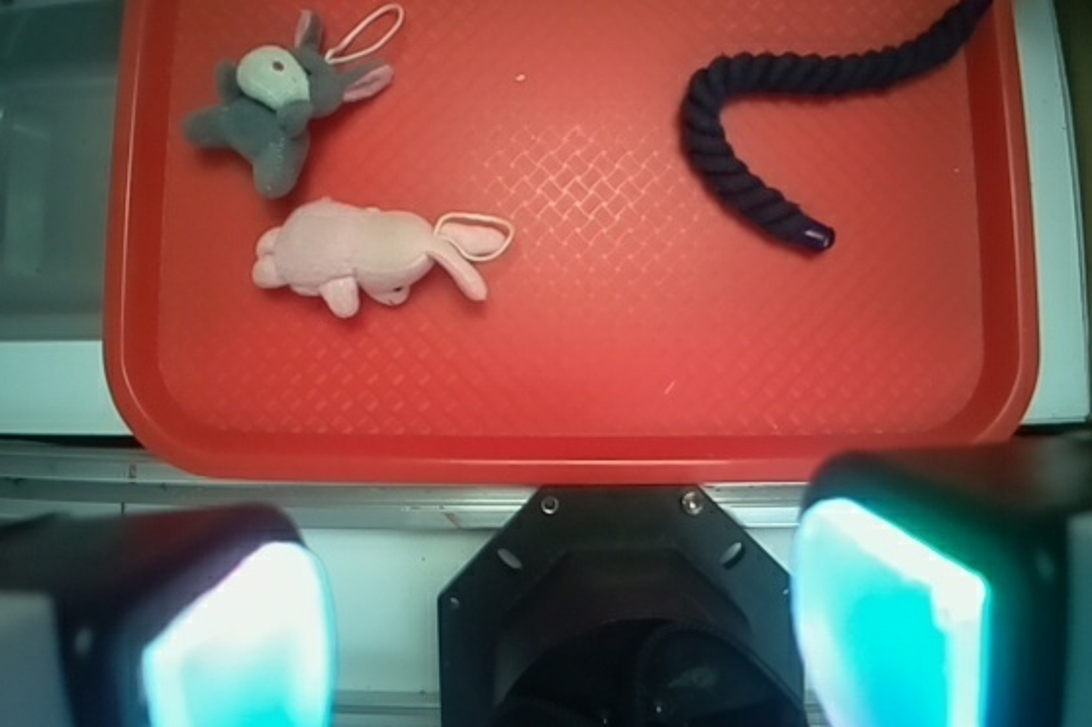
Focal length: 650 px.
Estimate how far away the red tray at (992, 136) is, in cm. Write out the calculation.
True size ≈ 40.6 cm
Edge pixels: (114, 161), (1026, 161)
Apparent size = 1026 - 114 = 912 px
Distance = focal length · true size / apparent size = 650 · 40.6 / 912 = 28.9 cm
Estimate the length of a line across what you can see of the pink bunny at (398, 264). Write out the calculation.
True size ≈ 9.5 cm
Edge pixels: (256, 250), (478, 273)
Apparent size = √((478 - 256)² + (273 - 250)²) = 223 px
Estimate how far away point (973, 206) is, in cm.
29.4
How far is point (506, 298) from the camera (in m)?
0.285
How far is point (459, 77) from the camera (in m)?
0.289
